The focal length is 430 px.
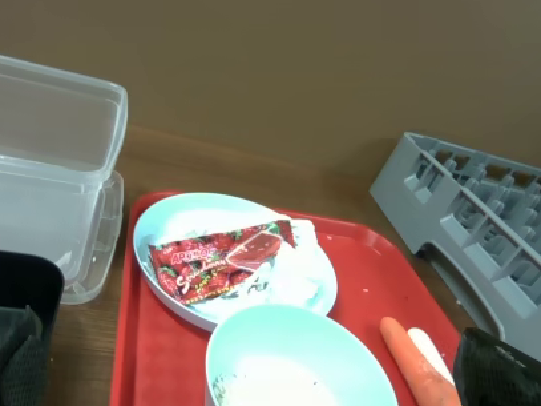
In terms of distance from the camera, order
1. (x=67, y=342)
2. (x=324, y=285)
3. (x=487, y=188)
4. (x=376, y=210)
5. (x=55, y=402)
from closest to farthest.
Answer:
(x=55, y=402), (x=67, y=342), (x=324, y=285), (x=376, y=210), (x=487, y=188)

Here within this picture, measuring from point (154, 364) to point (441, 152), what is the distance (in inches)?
20.80

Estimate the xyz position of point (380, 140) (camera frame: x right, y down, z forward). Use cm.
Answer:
(16.3, -9.3, 64.9)

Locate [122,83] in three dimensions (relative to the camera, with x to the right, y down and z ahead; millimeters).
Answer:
(-194, -157, 554)

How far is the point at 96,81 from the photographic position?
0.391 meters

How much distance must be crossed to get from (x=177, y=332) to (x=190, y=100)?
0.358m

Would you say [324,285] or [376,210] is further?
[376,210]

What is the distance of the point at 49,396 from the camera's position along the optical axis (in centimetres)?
24.4

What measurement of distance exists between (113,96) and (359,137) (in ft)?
1.223

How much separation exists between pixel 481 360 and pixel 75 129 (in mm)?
412

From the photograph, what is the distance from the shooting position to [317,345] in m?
0.307

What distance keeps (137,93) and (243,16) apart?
0.171 metres

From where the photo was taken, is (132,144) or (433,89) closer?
(132,144)

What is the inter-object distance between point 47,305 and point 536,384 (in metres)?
0.277

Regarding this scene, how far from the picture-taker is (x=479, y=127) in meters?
0.662

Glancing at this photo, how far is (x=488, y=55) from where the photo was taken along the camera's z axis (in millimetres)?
600

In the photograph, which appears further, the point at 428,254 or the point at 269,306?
the point at 428,254

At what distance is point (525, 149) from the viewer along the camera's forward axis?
697mm

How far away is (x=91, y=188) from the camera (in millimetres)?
273

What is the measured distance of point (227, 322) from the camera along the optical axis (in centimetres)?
27.4

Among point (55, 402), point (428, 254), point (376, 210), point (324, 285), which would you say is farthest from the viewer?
point (376, 210)

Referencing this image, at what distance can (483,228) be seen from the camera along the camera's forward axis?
1.498 feet

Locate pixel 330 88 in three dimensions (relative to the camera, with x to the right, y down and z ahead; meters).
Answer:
(0.082, -0.157, 0.595)
